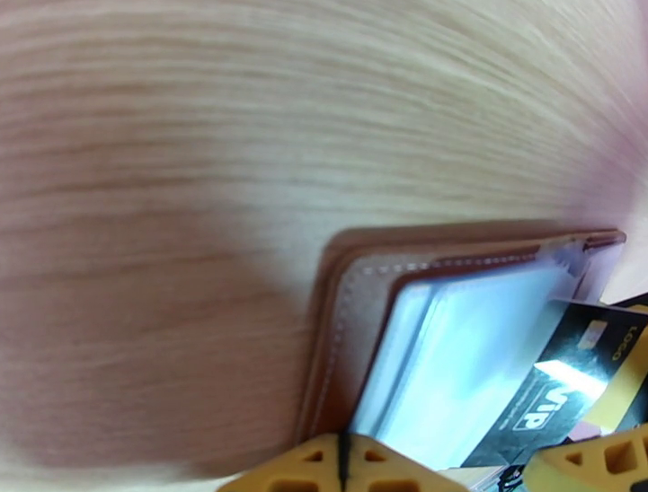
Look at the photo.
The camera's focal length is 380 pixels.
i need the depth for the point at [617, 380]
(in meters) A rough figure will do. The camera is 0.10 m from the point at [617, 380].
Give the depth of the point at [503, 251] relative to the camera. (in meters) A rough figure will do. 0.08 m.
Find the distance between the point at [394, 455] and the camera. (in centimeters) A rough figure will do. 7 cm.
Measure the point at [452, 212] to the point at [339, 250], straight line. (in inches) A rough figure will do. I'd say 1 in.
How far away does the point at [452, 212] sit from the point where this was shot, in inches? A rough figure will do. 3 in.
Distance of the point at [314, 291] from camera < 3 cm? No
